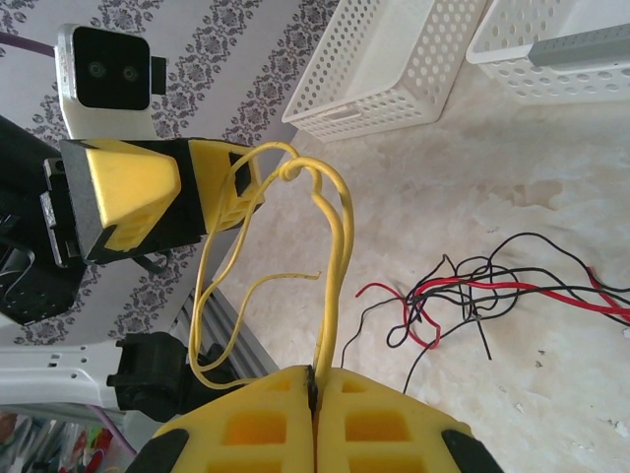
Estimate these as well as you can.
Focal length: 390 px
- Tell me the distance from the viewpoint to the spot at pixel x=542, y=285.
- 281 mm.
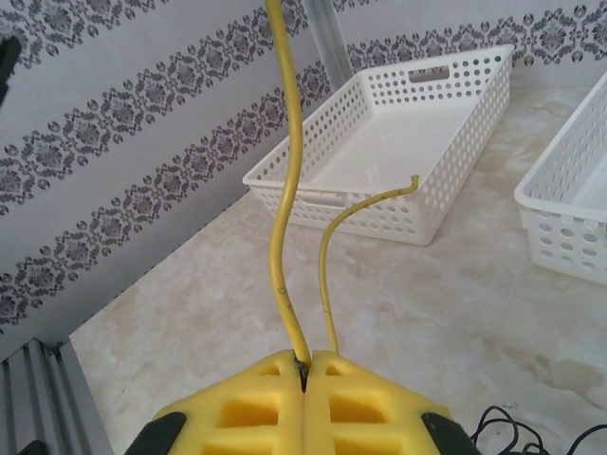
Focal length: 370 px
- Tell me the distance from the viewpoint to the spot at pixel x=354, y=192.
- 379 mm.
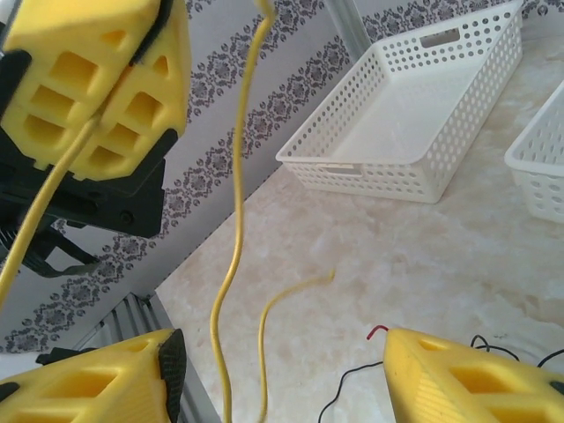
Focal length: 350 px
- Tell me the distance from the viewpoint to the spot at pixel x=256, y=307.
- 462 mm.
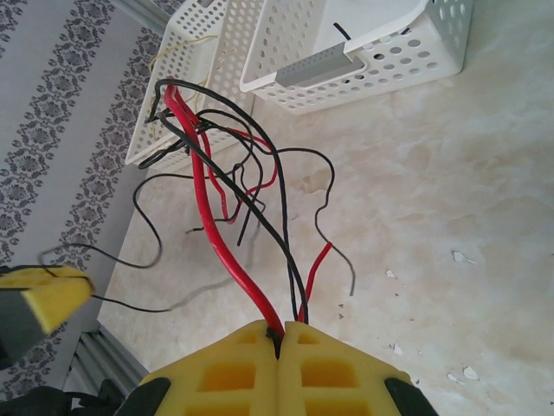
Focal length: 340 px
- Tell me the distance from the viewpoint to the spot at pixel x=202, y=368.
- 69 mm.
